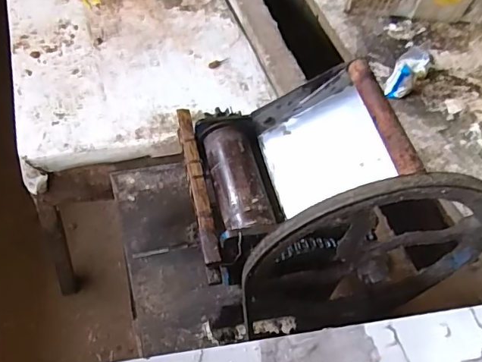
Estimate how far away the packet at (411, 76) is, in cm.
96.1
